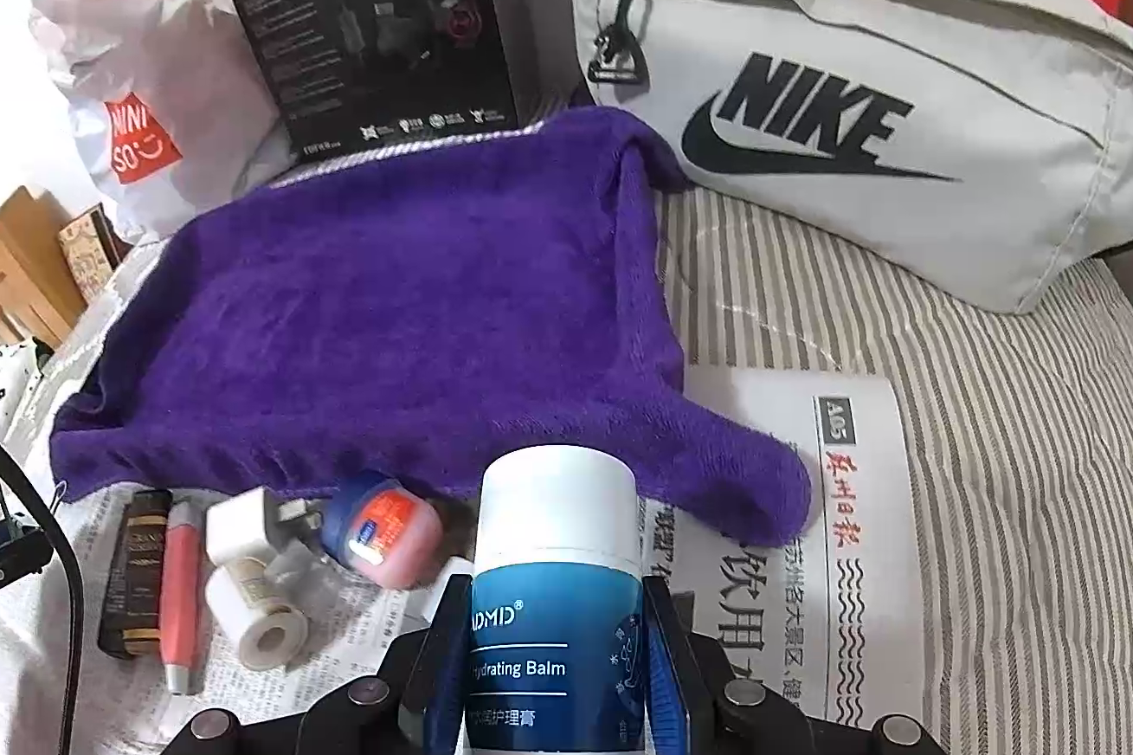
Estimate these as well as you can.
Cropping in from just one edge, from which edge, top or bottom, would the white-and-blue bottle near <553, 707> survive longer than the white cap near <553, 500>?
a: top
b: bottom
a: top
If you swept your eyes up from the bottom edge of the picture, which of the white cap near <553, 500> or the white-and-blue bottle near <553, 707> would you come to first?
a: the white cap
b: the white-and-blue bottle
b: the white-and-blue bottle
